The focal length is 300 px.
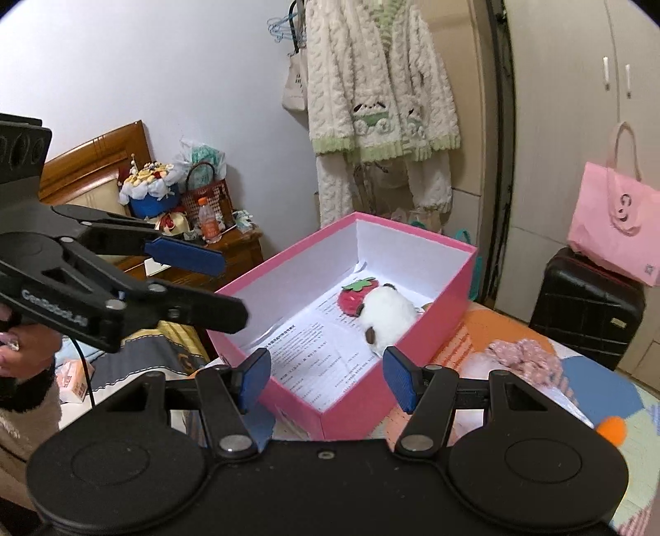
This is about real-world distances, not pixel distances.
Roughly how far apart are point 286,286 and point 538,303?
30.26 inches

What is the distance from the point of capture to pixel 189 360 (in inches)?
34.05

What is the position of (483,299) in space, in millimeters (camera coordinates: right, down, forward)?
(638, 52, 1127)

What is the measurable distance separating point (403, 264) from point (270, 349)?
0.749ft

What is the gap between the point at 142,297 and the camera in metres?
0.11

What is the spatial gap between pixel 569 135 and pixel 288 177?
4.144 ft

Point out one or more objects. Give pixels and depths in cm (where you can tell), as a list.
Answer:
- white plush (386, 316): 33.9 cm
- box (433, 342): 33.4 cm
- cluttered wooden nightstand (223, 248)

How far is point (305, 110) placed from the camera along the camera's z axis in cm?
122.4

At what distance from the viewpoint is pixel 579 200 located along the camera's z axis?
61.2cm

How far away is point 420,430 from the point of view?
6.1 cm

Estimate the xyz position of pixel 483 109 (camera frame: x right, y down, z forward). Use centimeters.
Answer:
(57.4, -64.4, 87.6)

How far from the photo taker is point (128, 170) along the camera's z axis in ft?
3.24

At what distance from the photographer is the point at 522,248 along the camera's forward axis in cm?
92.5

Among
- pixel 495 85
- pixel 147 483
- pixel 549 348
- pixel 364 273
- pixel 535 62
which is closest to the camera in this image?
pixel 147 483

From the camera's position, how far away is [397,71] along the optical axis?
0.80m

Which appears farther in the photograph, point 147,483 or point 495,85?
point 495,85

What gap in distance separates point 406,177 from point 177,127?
104.6cm

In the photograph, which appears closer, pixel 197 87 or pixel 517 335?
pixel 517 335
